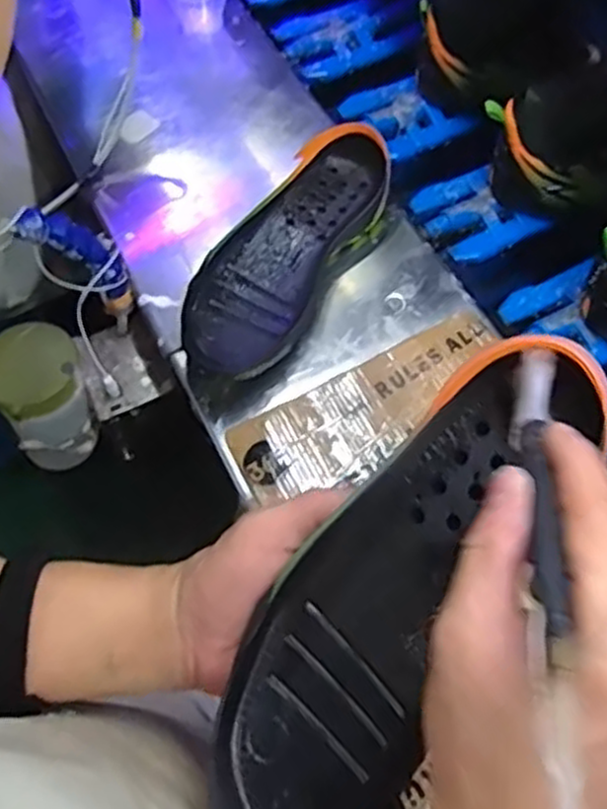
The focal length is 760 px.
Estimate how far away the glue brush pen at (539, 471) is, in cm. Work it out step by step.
Edge pixels: (532, 349), (550, 641)
True span across the view ~ 10.7 cm
Apparent span = sqrt((550 - 532)**2 + (641 - 349)**2) = 293 px
Distance = focal length * true span / apparent span = 760 * 10.7 / 293 = 27.8 cm
